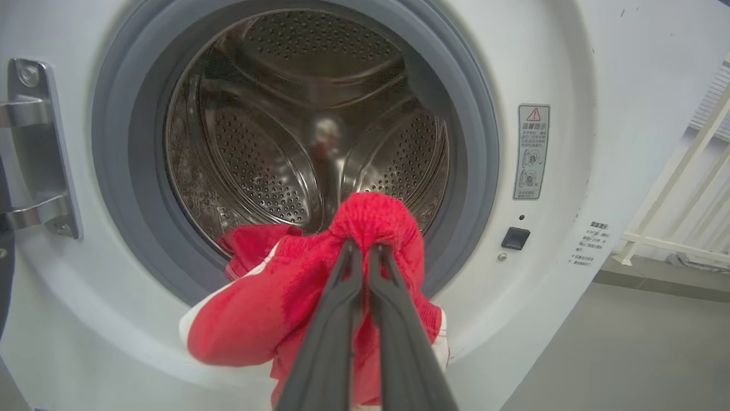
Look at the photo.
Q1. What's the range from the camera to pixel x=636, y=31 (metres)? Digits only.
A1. 0.176

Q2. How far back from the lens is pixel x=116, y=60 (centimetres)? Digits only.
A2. 17.3

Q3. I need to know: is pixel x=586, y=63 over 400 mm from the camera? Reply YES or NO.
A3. NO

